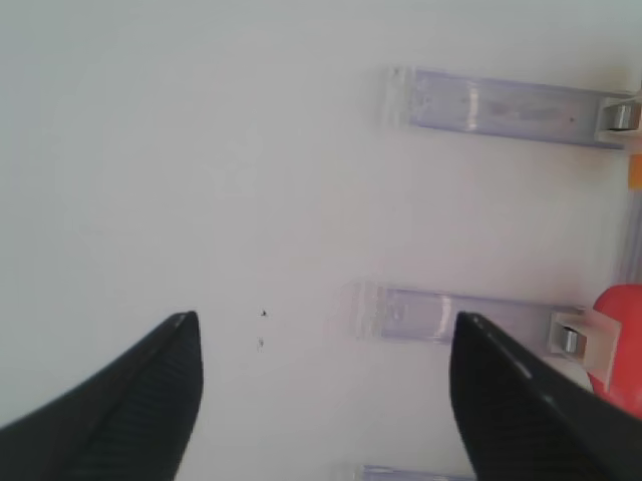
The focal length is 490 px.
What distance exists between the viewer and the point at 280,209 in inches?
12.56

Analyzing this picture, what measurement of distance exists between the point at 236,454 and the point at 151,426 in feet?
0.910

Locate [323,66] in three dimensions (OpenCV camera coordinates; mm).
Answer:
(1, -96, 310)

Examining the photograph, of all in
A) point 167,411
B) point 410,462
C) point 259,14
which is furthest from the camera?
point 410,462

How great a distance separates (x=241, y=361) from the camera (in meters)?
0.329

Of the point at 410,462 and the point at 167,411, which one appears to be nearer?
the point at 167,411

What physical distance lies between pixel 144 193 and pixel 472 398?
263mm

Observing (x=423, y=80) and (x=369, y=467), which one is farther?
(x=369, y=467)

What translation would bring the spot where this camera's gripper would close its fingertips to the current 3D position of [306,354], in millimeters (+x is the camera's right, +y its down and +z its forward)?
(-12, 62, 208)

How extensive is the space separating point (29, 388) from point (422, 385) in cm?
26.2

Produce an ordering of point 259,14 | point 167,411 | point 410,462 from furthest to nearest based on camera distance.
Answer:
point 410,462
point 259,14
point 167,411

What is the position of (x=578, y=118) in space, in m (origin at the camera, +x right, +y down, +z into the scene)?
(0.161, -0.064, 0.313)

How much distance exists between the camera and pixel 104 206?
318 millimetres

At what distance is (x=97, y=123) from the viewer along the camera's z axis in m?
0.312

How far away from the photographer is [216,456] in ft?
1.101

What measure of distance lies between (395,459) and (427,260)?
0.139 meters

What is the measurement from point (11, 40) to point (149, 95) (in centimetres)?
9.0

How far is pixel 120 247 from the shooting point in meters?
0.321

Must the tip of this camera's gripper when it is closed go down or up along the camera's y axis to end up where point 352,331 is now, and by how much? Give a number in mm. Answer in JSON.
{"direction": "down", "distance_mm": 47}

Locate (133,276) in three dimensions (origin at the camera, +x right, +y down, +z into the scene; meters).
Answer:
(-0.123, 0.037, 0.323)

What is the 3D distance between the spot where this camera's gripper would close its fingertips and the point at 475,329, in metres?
0.036

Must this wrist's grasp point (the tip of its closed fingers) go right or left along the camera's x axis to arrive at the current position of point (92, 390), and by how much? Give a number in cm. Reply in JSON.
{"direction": "left", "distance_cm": 3.8}

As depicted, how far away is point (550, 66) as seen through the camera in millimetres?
310

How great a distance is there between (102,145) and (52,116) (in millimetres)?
35

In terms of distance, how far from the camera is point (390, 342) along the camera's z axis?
328 millimetres

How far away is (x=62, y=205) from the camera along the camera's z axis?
0.318m
